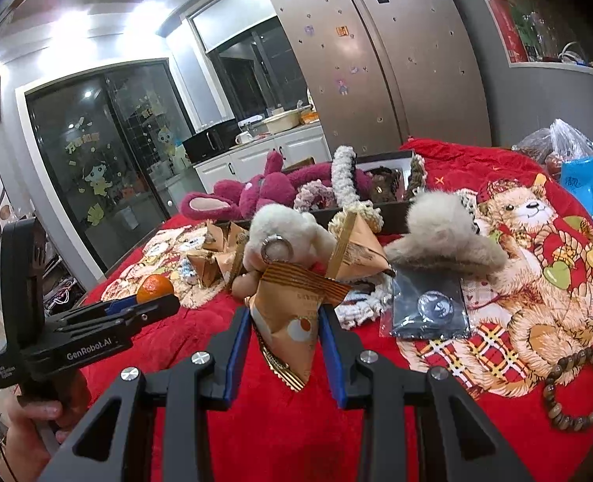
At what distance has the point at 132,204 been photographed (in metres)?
1.618

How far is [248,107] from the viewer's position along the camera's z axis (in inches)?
82.24

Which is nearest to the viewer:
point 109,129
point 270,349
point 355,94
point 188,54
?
point 270,349

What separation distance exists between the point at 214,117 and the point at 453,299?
2541mm

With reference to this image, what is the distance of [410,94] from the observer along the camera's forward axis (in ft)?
2.954

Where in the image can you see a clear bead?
[433, 308]

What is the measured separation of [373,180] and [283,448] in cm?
32.2

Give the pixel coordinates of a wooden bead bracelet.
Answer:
(574,391)

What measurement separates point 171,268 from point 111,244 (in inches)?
61.63

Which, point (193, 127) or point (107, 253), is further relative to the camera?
point (193, 127)

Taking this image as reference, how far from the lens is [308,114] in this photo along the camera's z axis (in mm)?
1672

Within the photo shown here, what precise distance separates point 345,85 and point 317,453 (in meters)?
1.277

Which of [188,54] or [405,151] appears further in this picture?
[188,54]

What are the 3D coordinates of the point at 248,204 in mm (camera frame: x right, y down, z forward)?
(-72, -55, 356)

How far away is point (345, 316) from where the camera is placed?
0.585 ft

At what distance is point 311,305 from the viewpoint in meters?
0.117

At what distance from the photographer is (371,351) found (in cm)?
8.2

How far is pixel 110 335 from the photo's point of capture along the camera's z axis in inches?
4.22

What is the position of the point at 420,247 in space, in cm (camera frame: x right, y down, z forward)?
(10.1, 0.5, 17.7)

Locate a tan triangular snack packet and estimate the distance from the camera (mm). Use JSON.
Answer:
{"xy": [291, 320], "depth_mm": 111}
